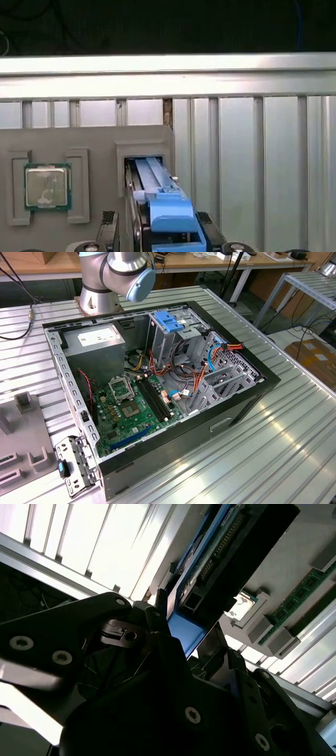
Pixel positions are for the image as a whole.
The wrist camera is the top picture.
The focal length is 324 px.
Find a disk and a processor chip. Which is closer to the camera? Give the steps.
Disk: at (155, 181), depth ≈ 17.5 cm
Processor chip: at (47, 186), depth ≈ 25.2 cm
Comparison: 17.5 < 25.2
Closer: disk
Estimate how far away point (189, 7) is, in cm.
110.1
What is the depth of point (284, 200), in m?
0.28
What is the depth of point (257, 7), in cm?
111.0
